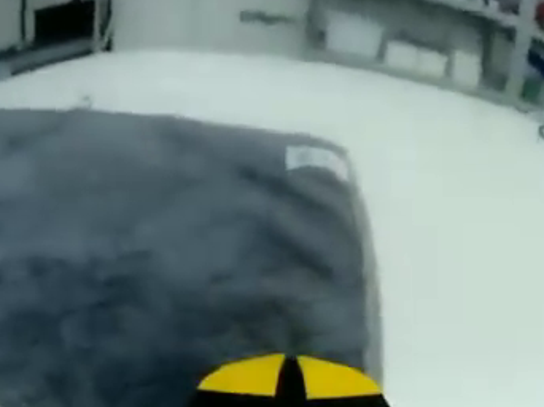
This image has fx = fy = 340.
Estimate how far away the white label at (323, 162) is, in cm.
28.2
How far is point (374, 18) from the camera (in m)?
2.329
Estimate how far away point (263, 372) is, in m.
0.093
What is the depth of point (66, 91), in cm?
49.9
